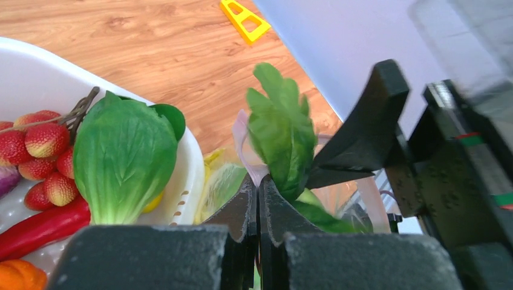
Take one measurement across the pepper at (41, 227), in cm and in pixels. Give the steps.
Actual size ≈ 3.6 cm
Endpoints: (36, 215), (48, 243)
Size in pixels = √((48 - 36)² + (243 - 215)²) = 30 px
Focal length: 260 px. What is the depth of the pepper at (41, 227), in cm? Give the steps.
Distance = focal length · actual size / size in pixels = 260 · 3.6 / 30 = 31.2 cm
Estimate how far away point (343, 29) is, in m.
0.641
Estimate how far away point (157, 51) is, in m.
0.505
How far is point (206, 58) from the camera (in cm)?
55.3
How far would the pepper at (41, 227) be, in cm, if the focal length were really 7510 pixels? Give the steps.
Distance = focal length · actual size / size in pixels = 7510 · 3.6 / 30 = 901.2 cm
